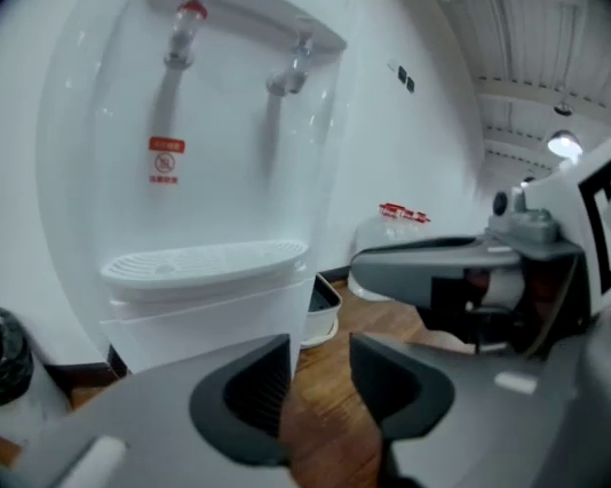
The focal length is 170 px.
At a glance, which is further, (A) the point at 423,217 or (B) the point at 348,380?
(A) the point at 423,217

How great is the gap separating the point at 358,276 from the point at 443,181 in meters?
1.989

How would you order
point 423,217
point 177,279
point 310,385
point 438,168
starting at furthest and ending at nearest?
point 438,168 > point 423,217 > point 310,385 > point 177,279

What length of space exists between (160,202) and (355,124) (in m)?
0.819

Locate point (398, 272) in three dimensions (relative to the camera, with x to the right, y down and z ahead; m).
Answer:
(0.057, 0.017, 0.097)

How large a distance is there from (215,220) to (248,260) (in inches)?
2.32

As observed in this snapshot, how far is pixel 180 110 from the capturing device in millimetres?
117

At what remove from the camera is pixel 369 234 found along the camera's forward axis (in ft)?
2.788

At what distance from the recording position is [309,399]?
36.0 cm

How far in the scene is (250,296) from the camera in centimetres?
20.8

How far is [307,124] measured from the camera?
0.637ft

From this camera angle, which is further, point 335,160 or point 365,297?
point 365,297

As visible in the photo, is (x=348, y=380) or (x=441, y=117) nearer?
(x=348, y=380)

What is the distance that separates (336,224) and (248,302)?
2.207 feet

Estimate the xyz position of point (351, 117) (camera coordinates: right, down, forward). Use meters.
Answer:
(0.201, -0.563, 0.652)

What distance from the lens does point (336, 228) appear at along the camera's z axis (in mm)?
828

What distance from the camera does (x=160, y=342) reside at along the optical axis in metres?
0.152

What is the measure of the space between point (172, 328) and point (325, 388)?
0.444m

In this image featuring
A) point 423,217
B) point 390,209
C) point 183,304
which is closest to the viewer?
point 183,304

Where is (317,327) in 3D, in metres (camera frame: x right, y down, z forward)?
(0.036, 0.254, 0.487)

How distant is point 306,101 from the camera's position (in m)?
0.180

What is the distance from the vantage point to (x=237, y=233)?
0.200m

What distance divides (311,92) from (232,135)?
0.115 m
